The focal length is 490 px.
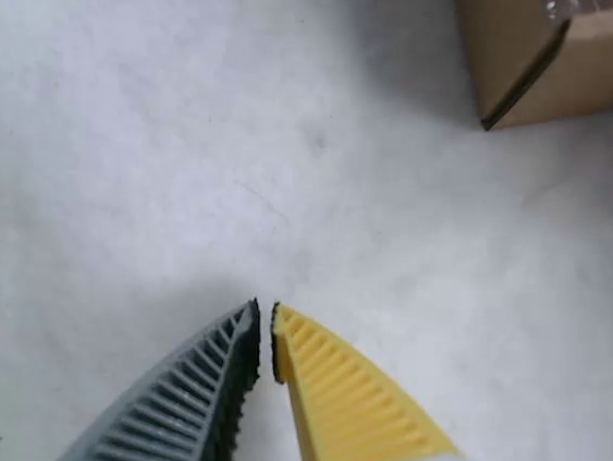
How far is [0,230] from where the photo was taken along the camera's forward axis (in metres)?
0.172

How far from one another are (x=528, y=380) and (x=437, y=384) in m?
0.026

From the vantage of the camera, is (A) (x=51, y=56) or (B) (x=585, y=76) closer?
(B) (x=585, y=76)

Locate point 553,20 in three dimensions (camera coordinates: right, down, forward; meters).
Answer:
(0.048, -0.041, 0.098)

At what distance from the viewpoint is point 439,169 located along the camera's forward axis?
0.511 feet

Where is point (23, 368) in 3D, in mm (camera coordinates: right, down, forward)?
(-95, 46, 162)

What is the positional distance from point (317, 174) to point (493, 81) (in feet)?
0.189

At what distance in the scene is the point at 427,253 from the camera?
152 mm

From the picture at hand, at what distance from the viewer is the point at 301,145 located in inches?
6.40

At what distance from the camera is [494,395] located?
5.64 inches

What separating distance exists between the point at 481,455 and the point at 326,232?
7.8 centimetres

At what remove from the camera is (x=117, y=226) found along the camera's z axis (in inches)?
6.55

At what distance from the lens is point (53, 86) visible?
0.178 meters

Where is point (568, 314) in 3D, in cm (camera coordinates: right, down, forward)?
(7.6, 2.4, 14.4)

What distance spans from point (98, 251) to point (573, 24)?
147mm

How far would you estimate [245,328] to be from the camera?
0.386 feet

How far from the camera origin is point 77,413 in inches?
6.19

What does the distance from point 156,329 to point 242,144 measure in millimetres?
67

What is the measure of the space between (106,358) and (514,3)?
0.503 ft
